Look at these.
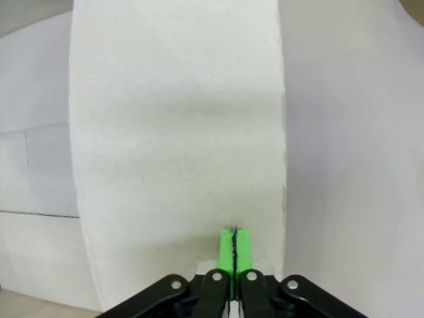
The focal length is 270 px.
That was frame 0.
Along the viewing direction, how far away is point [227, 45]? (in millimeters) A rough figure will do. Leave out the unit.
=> 128
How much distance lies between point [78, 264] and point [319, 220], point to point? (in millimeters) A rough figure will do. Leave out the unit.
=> 264
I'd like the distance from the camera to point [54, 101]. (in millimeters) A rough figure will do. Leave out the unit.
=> 237
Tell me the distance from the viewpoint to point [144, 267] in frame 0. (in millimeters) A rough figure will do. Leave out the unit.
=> 140
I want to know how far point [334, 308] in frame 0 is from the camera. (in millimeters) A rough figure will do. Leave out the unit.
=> 78
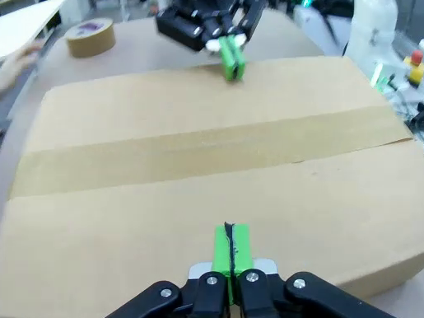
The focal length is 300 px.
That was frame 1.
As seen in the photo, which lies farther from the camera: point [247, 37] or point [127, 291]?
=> point [247, 37]
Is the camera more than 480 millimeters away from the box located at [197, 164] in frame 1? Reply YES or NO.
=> NO
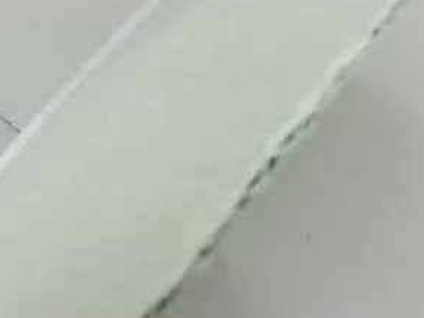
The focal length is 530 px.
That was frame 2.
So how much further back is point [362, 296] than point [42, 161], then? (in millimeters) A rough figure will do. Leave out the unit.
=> 102
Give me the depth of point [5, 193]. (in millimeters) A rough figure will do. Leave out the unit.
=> 152
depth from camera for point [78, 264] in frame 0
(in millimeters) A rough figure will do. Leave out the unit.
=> 257
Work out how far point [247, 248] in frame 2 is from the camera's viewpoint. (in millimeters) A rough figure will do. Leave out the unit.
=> 260
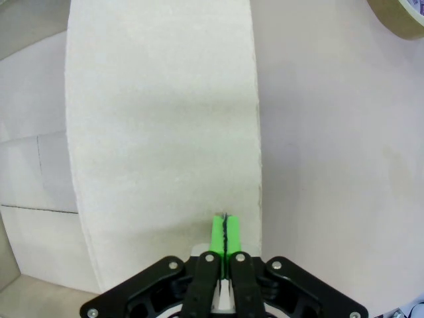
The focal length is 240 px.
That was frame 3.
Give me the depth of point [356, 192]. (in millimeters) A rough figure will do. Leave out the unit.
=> 233
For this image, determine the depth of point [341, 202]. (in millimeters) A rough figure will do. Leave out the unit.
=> 235
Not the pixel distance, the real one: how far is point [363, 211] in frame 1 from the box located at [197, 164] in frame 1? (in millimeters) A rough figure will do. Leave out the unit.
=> 121
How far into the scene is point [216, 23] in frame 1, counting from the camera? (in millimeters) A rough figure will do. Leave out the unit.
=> 281
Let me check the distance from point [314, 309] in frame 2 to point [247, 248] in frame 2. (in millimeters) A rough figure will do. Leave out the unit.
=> 46
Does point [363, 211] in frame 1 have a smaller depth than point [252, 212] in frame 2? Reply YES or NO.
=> YES
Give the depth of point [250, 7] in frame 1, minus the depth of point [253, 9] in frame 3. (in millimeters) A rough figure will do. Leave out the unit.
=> 92
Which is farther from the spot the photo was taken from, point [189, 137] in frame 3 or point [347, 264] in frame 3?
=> point [347, 264] in frame 3
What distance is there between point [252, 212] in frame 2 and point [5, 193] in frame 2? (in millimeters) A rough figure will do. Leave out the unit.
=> 142
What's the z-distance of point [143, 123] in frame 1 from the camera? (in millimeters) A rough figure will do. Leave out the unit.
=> 247
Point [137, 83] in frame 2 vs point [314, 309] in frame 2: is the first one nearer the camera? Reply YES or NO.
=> YES
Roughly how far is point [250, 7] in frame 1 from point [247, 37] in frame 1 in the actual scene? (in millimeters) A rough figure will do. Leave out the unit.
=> 41
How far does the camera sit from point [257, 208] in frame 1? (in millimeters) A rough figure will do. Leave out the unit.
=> 186
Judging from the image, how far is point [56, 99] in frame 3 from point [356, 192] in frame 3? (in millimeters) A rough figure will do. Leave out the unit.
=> 362
